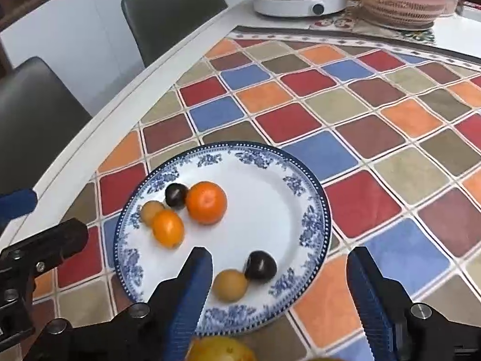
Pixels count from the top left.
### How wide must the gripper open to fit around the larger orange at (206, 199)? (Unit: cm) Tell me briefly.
Measured across, the larger orange at (206, 199) comes to 4.0 cm.

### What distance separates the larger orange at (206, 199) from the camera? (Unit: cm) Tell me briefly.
From the lens, the larger orange at (206, 199) is about 27.0 cm away.

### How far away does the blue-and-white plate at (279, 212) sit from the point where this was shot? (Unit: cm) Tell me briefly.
The distance from the camera to the blue-and-white plate at (279, 212) is 29.0 cm.

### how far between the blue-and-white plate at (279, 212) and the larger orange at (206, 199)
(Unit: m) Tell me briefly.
From the blue-and-white plate at (279, 212) to the larger orange at (206, 199) it is 0.071 m.

